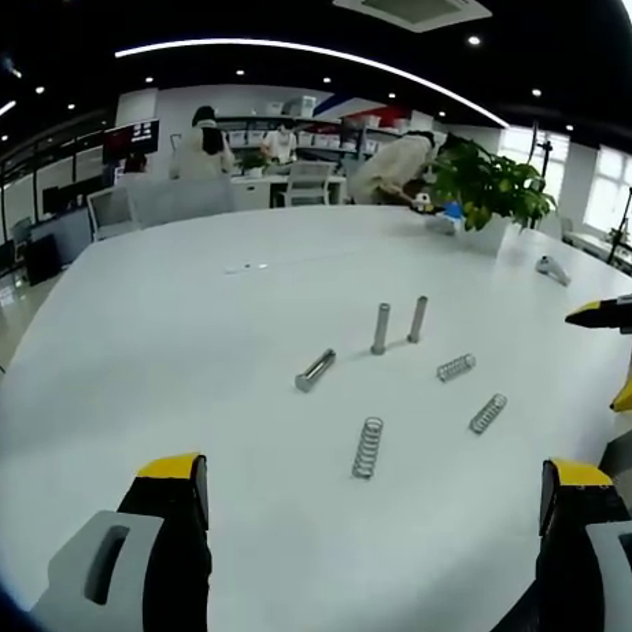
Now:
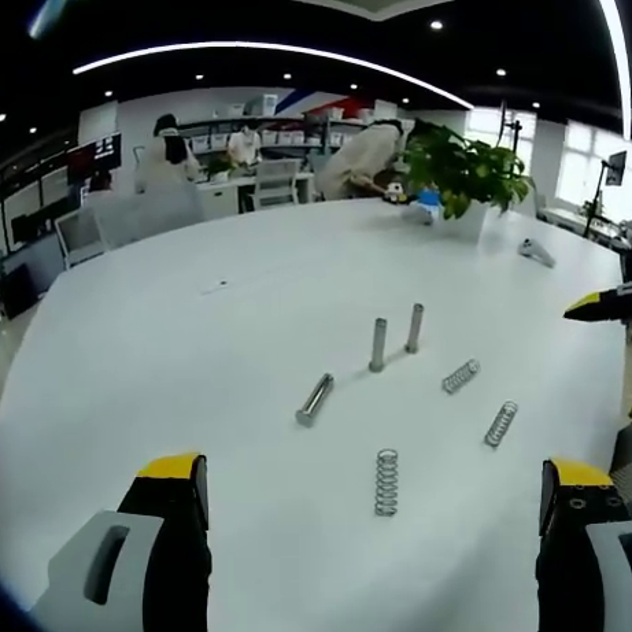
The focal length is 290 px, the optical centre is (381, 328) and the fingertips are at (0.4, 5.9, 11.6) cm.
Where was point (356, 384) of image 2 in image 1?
[357, 362]
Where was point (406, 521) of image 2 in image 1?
[387, 496]
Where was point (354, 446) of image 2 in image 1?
[344, 413]
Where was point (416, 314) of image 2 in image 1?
[419, 305]
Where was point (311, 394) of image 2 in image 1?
[313, 363]
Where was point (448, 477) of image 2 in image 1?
[430, 454]
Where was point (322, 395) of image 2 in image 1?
[323, 367]
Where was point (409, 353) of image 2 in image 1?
[410, 342]
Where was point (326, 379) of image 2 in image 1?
[329, 353]
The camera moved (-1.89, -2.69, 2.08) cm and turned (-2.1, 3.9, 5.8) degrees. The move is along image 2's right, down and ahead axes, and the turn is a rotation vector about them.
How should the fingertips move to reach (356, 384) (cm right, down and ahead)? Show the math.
Match in image 1: (357, 362)
Lens distortion: small
With the camera's turn undone = (357, 362) rotated by (2.1, -3.9, -5.8) degrees = (340, 355)
Disparity in y = 355 - 384 = -29 px
Pixels from centre = 355 - 328 = 27 px
Depth = (focal length * move down - pixels from centre * move ahead) / disparity = (290 * (-2.69) - 27 * 2.08) / (-29) = (-780.1 - 56.16) / (-29) = -836.26 / (-29) = 28.8 cm
Right of the camera = (x - centre x) * depth / focal length = (356 - 381) * 28.8 / 290 = -2.5 cm
Down from the camera = (y - centre y) * depth / focal length = (384 - 328) * 28.8 / 290 = 5.6 cm
From the fingertips = (right, down, depth) - fingertips = (-2.5, 5.6, 28.8) - (0.4, 5.9, 11.6) = (-2.9, -0.3, 17.2) cm
Between the fingers? no
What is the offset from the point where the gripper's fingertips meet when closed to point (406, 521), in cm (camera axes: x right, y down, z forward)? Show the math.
Match in image 1: (387, 496)
Lens distortion: too large to triangulate
Estimated depth ≈ 17.0 cm
Right of the camera ≈ 1.7 cm
Down from the camera ≈ 13.5 cm
From the fingertips = (right, down, depth) - fingertips = (1.7, 13.5, 17.0) - (0.4, 5.9, 11.6) = (1.3, 7.6, 5.4) cm
Between the fingers? no
